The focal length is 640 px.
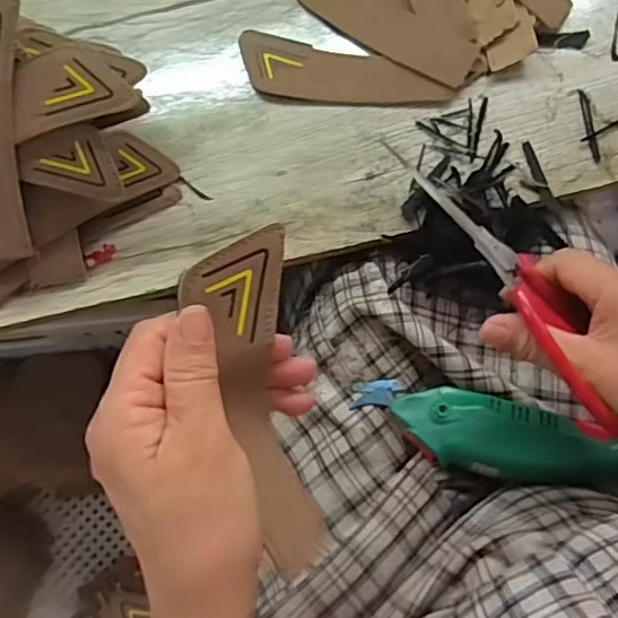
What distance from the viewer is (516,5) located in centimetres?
43.7

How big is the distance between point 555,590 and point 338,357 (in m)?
0.222

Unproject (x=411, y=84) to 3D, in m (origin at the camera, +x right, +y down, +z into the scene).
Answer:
(0.075, -0.164, 0.451)

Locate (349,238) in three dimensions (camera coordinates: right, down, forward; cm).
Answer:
(2.8, -4.8, 43.6)

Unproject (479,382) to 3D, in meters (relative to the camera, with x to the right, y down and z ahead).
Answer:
(0.113, 0.048, 0.421)

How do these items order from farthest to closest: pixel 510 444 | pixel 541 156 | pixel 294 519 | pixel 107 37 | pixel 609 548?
pixel 107 37
pixel 541 156
pixel 510 444
pixel 294 519
pixel 609 548

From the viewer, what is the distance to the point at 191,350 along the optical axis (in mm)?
266

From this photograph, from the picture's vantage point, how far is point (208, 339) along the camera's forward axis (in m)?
0.269

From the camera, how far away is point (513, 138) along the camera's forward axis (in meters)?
0.437

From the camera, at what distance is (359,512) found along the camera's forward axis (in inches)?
16.35

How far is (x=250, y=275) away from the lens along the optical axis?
0.910ft

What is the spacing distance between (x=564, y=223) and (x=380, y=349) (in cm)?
16.0

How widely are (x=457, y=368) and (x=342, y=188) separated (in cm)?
14.6

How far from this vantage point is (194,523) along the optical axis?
236 mm

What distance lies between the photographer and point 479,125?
440 mm

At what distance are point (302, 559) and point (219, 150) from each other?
28.6 centimetres

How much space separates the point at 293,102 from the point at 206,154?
0.241 ft

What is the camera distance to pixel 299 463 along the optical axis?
0.433m

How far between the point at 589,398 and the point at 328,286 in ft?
0.664

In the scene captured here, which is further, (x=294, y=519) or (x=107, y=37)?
(x=107, y=37)

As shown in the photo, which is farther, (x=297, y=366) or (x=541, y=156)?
(x=541, y=156)

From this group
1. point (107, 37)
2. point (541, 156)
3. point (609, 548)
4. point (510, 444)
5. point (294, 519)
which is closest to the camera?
point (609, 548)
